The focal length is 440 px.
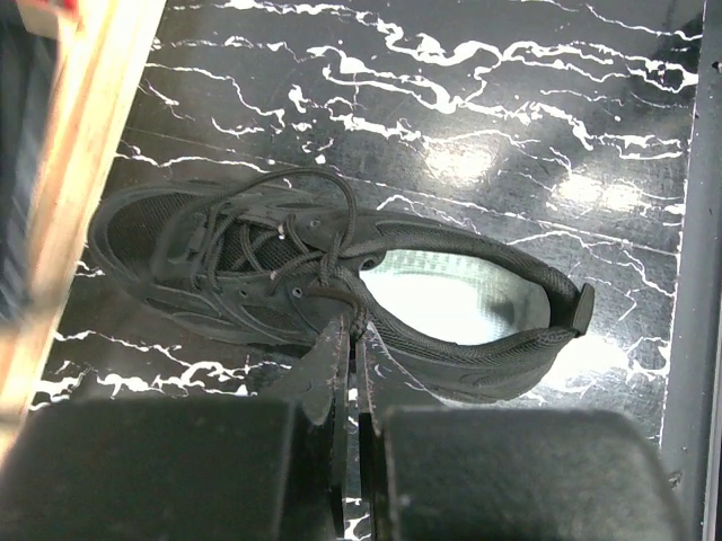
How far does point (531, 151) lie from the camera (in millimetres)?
315

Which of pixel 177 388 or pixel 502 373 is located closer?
pixel 502 373

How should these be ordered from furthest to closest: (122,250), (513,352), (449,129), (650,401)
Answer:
(449,129) > (650,401) > (122,250) > (513,352)

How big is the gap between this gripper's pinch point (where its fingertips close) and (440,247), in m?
0.081

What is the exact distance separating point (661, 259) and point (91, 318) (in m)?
0.390

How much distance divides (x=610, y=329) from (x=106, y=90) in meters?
0.380

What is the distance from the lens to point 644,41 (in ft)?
1.088

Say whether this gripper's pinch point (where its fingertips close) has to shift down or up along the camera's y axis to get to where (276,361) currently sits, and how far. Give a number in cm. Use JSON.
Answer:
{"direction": "down", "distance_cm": 3.8}

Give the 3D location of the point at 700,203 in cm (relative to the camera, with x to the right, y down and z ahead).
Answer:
(23.6, -5.0, 30.5)

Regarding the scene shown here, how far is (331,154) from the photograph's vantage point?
0.318 m

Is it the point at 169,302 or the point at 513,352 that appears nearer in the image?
the point at 513,352

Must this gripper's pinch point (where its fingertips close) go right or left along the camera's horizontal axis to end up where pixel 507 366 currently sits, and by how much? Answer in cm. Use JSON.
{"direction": "right", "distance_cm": 6.6}

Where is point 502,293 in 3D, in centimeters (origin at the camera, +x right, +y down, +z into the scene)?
(7.7, 1.0, 24.1)

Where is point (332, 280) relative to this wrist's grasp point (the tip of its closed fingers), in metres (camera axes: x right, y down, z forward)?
(-0.011, -0.017, 0.037)

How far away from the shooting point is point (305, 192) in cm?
31.3

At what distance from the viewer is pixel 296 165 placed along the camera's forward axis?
12.50 inches

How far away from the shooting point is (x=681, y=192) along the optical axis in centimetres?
30.6

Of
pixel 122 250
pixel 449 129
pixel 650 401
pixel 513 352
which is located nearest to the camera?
pixel 513 352

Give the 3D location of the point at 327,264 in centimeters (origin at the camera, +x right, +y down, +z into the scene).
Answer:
(-1.5, -0.4, 18.5)

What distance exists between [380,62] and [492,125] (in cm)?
9.8

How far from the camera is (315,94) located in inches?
12.94

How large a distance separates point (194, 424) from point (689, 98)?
40.8 cm

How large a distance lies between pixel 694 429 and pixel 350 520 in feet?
0.899

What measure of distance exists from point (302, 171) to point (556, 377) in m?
0.221

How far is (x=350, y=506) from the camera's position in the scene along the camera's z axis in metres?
0.270

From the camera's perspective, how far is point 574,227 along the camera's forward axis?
0.303 meters

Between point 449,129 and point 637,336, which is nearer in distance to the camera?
point 637,336
